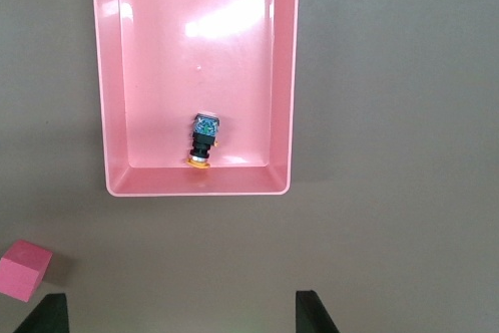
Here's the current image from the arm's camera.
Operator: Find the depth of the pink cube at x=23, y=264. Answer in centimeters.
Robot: Its depth is about 59.5 centimeters.
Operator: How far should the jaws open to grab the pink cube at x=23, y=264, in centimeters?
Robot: Maybe 6.7 centimeters.
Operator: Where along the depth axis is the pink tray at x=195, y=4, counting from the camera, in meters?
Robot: It's roughly 0.546 meters from the lens.
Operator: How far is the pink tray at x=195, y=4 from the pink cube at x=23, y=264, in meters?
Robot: About 0.468 meters.
